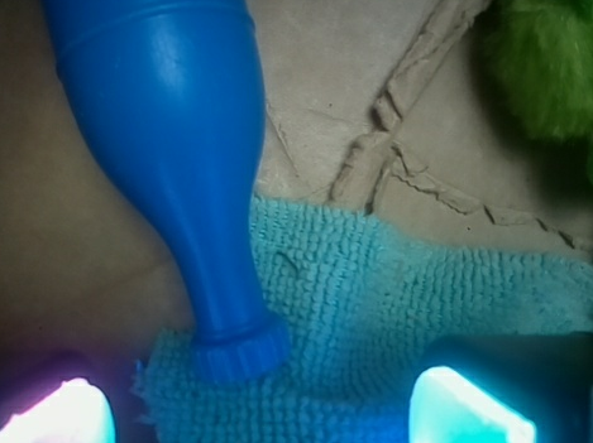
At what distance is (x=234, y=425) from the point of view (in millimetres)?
67

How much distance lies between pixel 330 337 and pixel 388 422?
1.7 centimetres

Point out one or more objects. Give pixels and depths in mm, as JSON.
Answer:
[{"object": "blue bottle", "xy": [162, 86], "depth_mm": 60}, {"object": "teal cloth", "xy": [363, 301], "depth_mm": 83}, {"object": "green plush toy", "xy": [584, 62], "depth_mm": 74}]

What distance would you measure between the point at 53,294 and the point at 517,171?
0.348ft

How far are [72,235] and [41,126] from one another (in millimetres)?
23

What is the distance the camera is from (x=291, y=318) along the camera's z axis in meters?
0.08

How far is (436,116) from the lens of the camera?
96 millimetres

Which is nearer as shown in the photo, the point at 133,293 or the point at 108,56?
the point at 108,56

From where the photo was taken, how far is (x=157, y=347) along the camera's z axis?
0.08 meters

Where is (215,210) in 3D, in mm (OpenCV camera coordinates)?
(-13, -2, 66)

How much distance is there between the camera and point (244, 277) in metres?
0.07

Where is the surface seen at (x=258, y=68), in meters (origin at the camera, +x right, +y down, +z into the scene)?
(-0.006, -0.025, 0.069)

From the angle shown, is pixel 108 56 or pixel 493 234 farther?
pixel 493 234

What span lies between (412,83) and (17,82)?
82mm

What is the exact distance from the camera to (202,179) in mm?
64

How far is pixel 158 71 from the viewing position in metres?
0.06

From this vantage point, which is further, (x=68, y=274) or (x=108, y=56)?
(x=68, y=274)

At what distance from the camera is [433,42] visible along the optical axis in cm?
9.0
